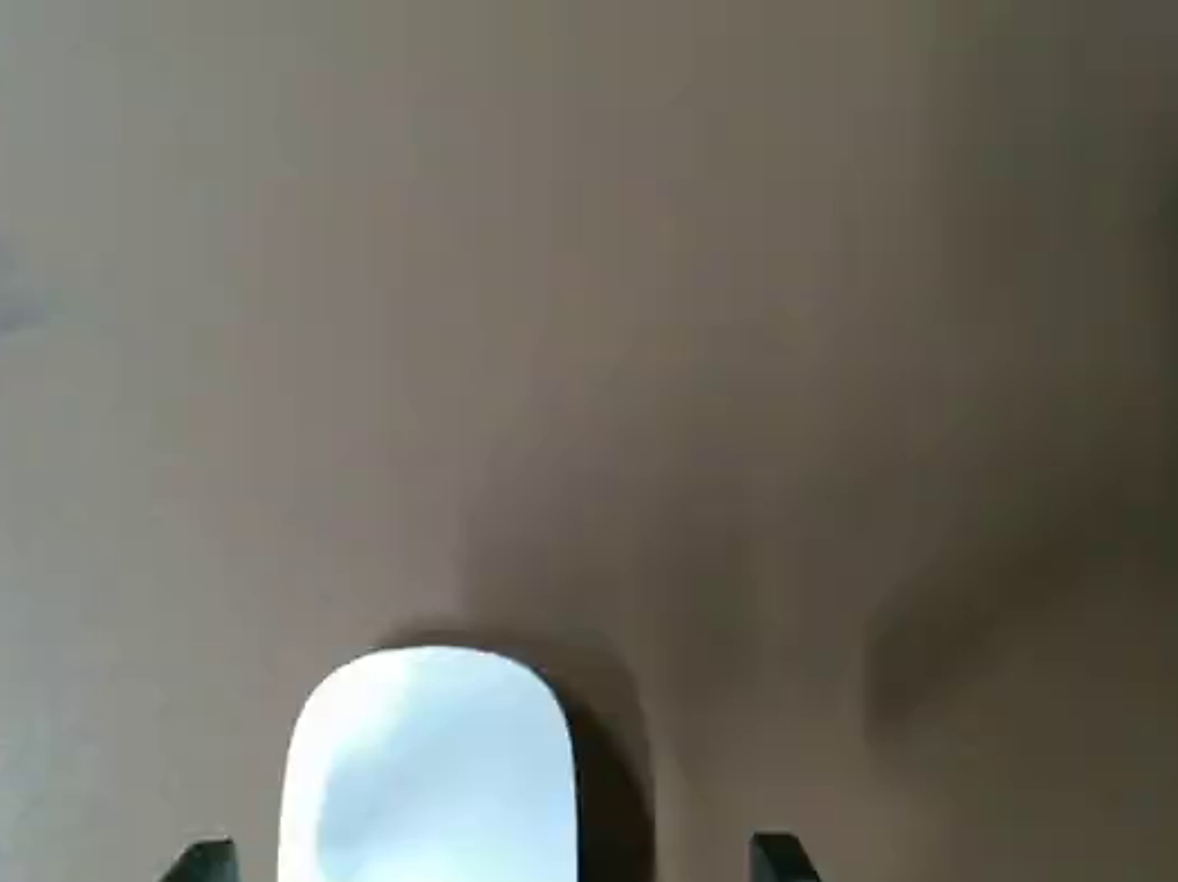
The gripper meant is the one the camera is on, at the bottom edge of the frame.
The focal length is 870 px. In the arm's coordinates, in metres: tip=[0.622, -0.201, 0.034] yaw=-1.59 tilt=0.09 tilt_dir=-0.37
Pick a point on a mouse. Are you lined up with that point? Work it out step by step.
Mouse: at (429, 842)
Where the gripper would land: (504, 829)
Offset right in the image ~ -0.014 m
Offset up in the image ~ -0.002 m
Image right, in the arm's axes = (cos(yaw), sin(yaw)) = (cos(-1.59), sin(-1.59)) = (-0.019, -1.000)
Image up, in the arm's axes = (-sin(yaw), cos(yaw)) = (1.000, -0.019)
Move = offset right * image right + offset up * image up = -0.014 * (-0.019, -1.000) + (-0.002) * (1.000, -0.019) = (-0.002, 0.014) m
Goal = tip + move = (0.622, -0.201) + (-0.002, 0.014) = (0.620, -0.187) m
Length of the move = sqrt((-0.002)**2 + 0.014**2) = 0.014 m
Lined up (within 0.02 m)? 0.014 < 0.02, so yes
